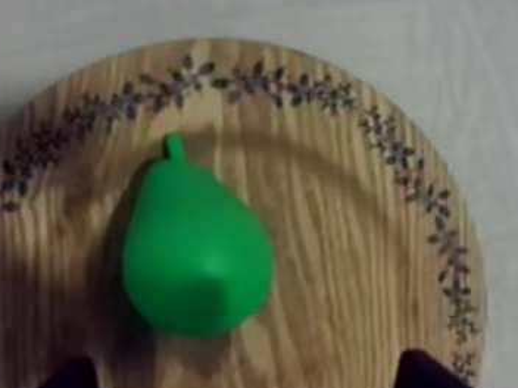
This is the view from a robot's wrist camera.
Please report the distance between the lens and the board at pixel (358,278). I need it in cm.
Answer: ~31.7cm
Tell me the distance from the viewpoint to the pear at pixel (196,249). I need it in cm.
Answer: ~24.1cm
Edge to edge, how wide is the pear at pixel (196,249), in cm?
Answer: ~7.5cm
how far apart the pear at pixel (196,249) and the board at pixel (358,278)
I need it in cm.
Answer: ~11.6cm
